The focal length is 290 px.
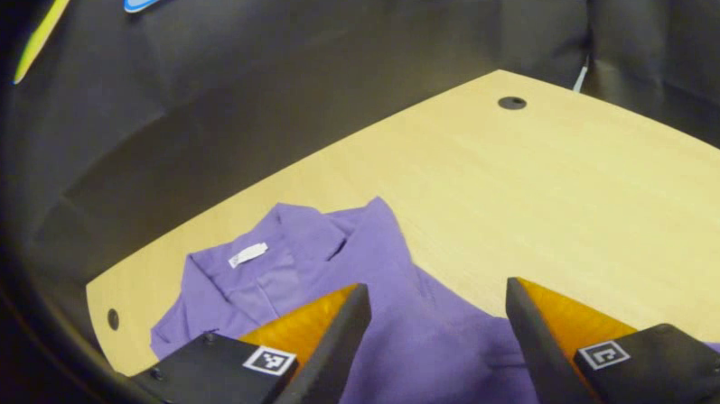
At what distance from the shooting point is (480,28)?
0.471 metres

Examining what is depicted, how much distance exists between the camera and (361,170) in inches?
16.80

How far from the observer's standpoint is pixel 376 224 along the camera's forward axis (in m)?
0.321

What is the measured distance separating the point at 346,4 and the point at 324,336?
0.487 m

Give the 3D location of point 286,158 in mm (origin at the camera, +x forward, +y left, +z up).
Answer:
(506, 134, 84)

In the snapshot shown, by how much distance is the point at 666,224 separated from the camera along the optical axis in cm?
19.1

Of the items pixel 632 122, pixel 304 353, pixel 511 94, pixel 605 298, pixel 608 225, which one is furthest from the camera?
pixel 511 94

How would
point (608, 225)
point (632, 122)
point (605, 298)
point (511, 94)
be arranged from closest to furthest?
point (605, 298)
point (608, 225)
point (632, 122)
point (511, 94)

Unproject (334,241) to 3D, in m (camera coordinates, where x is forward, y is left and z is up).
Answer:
(0.321, 0.029, -0.050)

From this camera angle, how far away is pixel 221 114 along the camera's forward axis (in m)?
0.408

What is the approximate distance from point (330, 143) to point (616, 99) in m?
0.590

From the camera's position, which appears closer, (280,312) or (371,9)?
(280,312)

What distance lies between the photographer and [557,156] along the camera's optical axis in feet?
1.054

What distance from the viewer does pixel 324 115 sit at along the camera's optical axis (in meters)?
0.485

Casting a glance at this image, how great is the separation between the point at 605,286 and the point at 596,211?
0.107 metres

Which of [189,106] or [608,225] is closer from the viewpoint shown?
[608,225]

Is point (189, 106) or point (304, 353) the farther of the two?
point (189, 106)

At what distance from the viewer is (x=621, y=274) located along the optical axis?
0.187 meters

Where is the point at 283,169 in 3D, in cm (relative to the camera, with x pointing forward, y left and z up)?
(50.9, 14.1, 6.1)

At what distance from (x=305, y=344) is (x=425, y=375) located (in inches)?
6.06

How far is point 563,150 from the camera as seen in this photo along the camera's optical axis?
0.326m

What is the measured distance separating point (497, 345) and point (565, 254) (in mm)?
126

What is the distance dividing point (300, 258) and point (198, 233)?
0.259 m
